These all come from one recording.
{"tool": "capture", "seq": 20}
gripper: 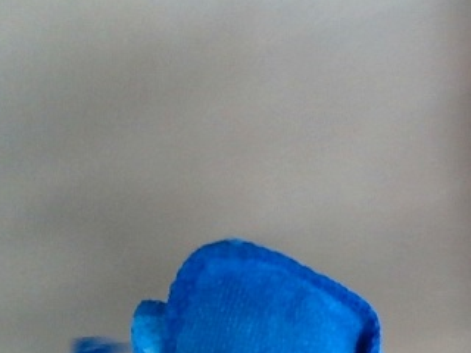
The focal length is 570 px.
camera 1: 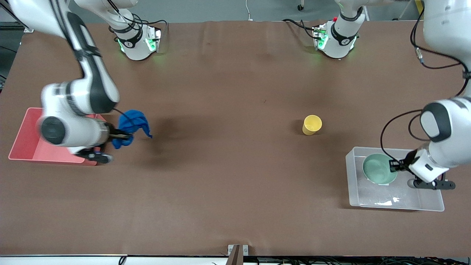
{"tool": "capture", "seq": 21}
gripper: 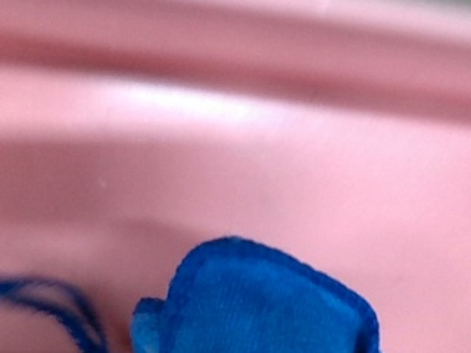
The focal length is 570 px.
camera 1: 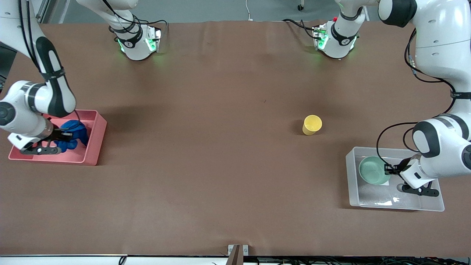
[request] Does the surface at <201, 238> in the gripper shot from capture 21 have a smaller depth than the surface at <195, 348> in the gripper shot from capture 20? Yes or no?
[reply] No
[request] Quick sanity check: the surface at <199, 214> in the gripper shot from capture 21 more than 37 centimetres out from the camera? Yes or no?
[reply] No
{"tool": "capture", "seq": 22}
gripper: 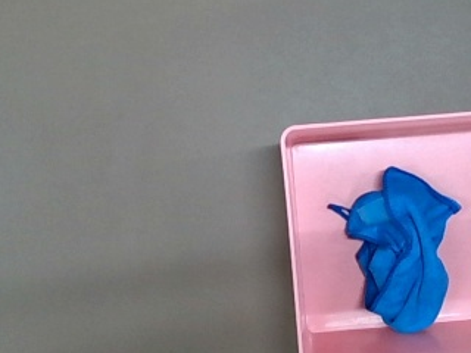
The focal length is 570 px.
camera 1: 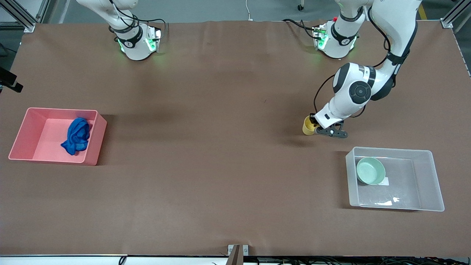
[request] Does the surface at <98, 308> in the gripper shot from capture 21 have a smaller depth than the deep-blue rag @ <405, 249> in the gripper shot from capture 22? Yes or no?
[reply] Yes
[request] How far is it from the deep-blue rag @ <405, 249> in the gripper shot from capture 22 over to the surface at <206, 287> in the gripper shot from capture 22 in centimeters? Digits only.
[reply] 22.7
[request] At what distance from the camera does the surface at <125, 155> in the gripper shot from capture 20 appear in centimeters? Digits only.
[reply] 32.3
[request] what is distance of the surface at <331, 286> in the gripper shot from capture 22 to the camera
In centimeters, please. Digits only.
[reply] 63.3
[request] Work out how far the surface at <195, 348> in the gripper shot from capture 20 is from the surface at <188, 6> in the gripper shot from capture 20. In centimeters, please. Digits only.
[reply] 19.6
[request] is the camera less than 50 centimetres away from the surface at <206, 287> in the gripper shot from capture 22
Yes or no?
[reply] No
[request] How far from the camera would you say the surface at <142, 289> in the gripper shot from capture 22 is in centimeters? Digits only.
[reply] 65.4
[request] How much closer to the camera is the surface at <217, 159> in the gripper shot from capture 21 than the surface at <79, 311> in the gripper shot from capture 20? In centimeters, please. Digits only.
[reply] 16.1
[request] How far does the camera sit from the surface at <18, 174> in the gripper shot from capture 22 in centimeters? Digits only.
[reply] 66.4
